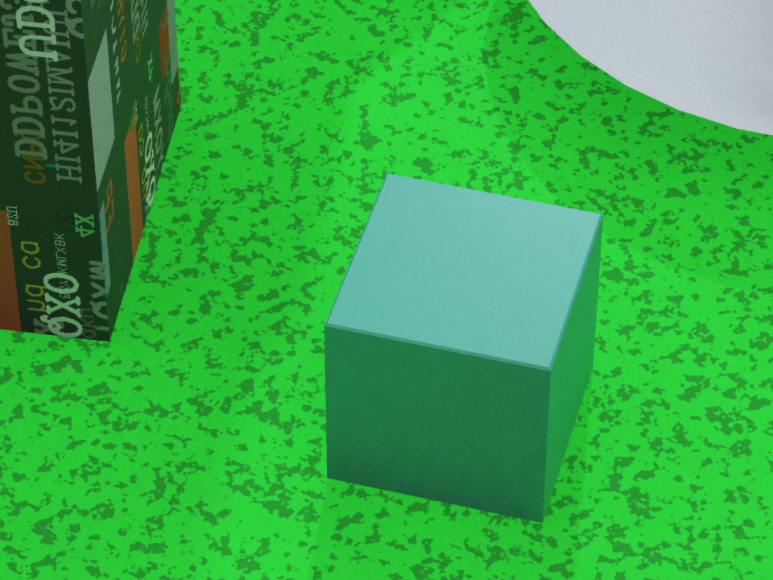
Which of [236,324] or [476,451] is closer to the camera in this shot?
[476,451]

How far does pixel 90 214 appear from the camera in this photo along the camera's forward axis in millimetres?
762

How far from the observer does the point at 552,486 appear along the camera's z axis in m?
0.76

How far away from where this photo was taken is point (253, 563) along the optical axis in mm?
743

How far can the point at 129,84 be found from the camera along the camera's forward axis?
2.561ft

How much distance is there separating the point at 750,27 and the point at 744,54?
1.1 centimetres

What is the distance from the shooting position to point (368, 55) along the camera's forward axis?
86.8 centimetres

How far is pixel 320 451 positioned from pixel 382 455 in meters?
0.02

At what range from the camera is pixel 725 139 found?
845 millimetres

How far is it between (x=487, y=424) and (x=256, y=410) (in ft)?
0.23

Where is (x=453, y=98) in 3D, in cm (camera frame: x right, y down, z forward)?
(1.8, -5.0, 85.6)

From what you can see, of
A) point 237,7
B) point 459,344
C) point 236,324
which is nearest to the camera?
point 459,344

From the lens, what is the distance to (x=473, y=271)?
2.416ft

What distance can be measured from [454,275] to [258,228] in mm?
99

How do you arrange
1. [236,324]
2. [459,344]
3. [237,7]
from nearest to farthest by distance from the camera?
[459,344]
[236,324]
[237,7]

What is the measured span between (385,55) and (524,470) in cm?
16.8

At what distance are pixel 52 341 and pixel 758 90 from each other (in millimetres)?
198

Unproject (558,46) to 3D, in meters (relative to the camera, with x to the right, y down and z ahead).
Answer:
(0.046, -0.065, 0.871)

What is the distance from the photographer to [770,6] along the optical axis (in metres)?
0.88

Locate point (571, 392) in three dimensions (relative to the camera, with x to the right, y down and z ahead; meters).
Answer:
(0.043, 0.024, 0.756)

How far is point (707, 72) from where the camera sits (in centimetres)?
85.3

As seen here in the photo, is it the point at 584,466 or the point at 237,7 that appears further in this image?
the point at 237,7
